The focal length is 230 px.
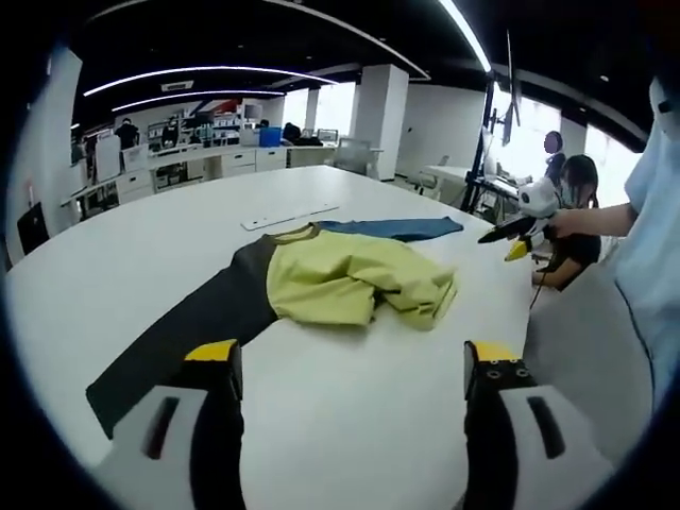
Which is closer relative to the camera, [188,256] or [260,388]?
[260,388]

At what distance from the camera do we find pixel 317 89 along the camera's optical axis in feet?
17.157

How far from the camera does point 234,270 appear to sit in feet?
1.112

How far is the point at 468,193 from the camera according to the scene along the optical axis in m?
1.009

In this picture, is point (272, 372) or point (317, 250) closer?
point (272, 372)

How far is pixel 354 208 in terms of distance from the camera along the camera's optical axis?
26.36 inches

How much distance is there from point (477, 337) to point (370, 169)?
10.086ft

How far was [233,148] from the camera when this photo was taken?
2.300 m

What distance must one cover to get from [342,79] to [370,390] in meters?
6.303

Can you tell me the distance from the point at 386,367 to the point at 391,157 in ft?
15.497

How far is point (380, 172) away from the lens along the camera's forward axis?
4.396 m

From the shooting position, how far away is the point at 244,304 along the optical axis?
28.3 cm

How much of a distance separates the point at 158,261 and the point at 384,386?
452 millimetres

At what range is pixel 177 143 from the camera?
3.756 meters

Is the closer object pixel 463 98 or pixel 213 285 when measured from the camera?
pixel 213 285

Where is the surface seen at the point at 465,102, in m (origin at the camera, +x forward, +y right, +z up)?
(3.595, 2.481, 3.166)

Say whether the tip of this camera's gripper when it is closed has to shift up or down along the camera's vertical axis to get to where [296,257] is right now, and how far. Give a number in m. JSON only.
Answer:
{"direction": "up", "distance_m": 0.037}

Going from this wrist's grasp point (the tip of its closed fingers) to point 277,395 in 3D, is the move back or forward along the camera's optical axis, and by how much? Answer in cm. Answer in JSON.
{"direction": "forward", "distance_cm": 6.0}

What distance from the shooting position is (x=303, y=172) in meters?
1.077

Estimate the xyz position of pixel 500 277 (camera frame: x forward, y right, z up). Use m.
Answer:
(0.426, 0.342, -0.065)

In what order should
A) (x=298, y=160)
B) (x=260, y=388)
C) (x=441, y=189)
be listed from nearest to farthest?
(x=260, y=388) < (x=441, y=189) < (x=298, y=160)

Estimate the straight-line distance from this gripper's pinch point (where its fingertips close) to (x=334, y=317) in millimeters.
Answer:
157

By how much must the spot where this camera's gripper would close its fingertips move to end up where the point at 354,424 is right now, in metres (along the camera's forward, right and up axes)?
(0.044, 0.006, -0.118)

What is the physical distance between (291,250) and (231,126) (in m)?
5.917

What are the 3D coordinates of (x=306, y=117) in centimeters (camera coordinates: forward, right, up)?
(569.1, -130.1, 387.9)

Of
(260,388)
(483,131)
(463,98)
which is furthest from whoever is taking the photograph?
(463,98)

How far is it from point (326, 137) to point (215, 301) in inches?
190.34
